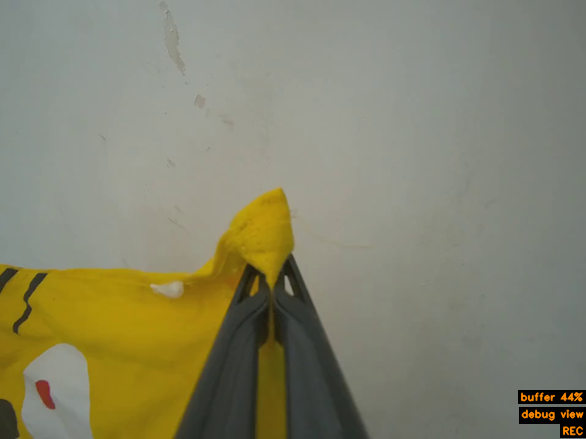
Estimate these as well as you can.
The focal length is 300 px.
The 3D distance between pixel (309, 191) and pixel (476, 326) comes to 28.5 cm.
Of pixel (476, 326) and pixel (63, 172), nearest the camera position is pixel (476, 326).
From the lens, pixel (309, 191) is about 40.9 cm away.
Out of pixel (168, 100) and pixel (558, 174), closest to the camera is pixel (558, 174).
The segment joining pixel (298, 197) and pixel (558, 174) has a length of 29.6 cm.
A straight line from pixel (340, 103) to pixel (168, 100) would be 24.5 cm long.
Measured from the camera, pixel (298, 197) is 41.4 cm away.
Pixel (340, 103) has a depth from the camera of 37.1 cm.
